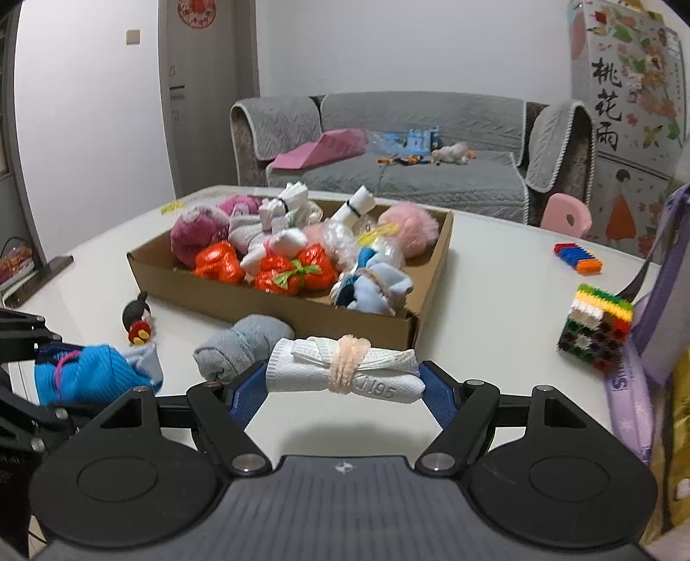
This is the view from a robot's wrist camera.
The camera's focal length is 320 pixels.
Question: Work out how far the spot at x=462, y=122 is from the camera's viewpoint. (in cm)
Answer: 135.9 centimetres

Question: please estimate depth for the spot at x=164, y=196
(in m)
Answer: 1.527 metres

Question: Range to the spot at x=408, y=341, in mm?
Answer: 202 millimetres

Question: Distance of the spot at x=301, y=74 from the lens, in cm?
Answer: 172.0 centimetres

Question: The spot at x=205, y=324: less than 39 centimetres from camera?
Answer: Yep

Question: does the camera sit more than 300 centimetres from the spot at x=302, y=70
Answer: Nope

